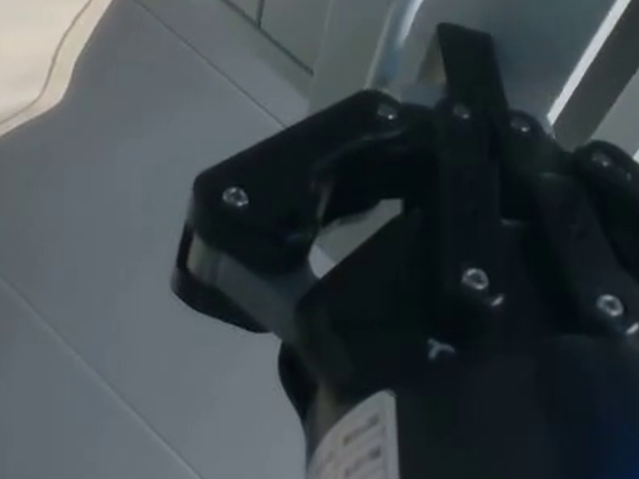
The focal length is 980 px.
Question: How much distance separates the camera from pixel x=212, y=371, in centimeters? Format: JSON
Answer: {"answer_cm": 122.8}

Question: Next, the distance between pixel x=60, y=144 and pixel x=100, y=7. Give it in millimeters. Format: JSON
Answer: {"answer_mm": 690}

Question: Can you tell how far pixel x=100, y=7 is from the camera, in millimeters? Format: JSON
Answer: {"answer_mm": 653}

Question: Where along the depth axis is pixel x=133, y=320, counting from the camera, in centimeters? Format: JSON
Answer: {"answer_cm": 125.6}

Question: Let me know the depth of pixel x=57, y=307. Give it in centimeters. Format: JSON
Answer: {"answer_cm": 127.7}

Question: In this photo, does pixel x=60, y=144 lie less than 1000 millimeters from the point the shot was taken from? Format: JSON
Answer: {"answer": false}

